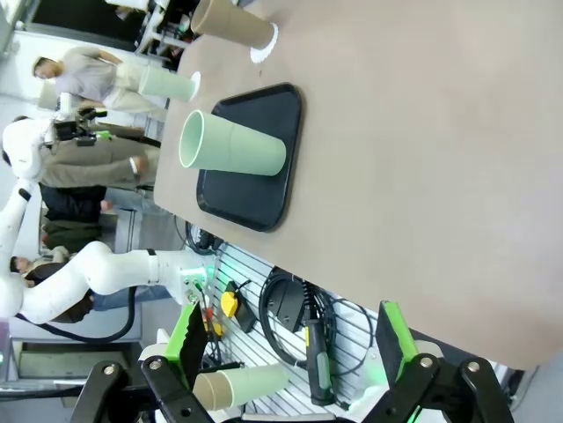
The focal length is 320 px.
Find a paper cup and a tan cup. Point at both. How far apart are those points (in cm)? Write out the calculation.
Paper cup: pixel (214, 143), depth ~ 43.0 cm
Tan cup: pixel (217, 18), depth ~ 50.4 cm
Difference in the image plane ~ 26.9 cm
Depth difference = 50.4 - 43.0 = 7.4 cm
Straight-line distance = sqrt(difference in the image plane**2 + depth difference**2) = sqrt(26.9**2 + 7.4**2) = 27.9 cm
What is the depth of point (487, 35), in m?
0.27
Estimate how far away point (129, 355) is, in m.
4.65
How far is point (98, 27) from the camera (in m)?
3.27
